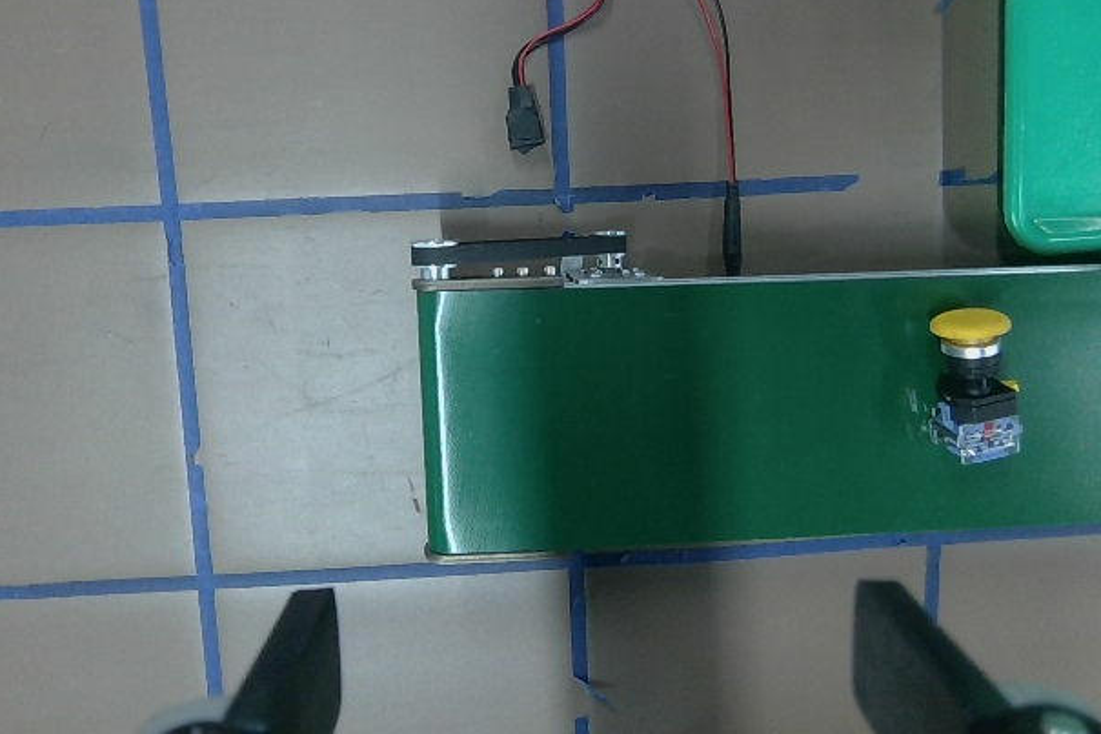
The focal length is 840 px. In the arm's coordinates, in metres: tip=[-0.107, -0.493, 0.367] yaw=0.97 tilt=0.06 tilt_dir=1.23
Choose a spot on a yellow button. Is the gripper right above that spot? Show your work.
Yellow button: pixel (961, 325)
Going straight down, the gripper lands at: (521, 351)
Gap right in the picture ≈ 0.240 m
Gap up in the picture ≈ 0.011 m
Picture right, in the arm's axes = (cos(yaw), sin(yaw)) = (cos(0.97), sin(0.97)) = (0.565, 0.825)
Picture up, in the arm's axes = (-sin(yaw), cos(yaw)) = (-0.825, 0.565)
Move = gap right · picture right + gap up · picture up = 0.240 · (0.565, 0.825) + 0.011 · (-0.825, 0.565) = (0.127, 0.204) m
New position = tip + move = (-0.107, -0.493) + (0.127, 0.204) = (0.020, -0.289) m
Distance to move = √(0.127² + 0.204²) = 0.240 m
Lined up (within 0.02 m)? 0.240 ≥ 0.02, so no
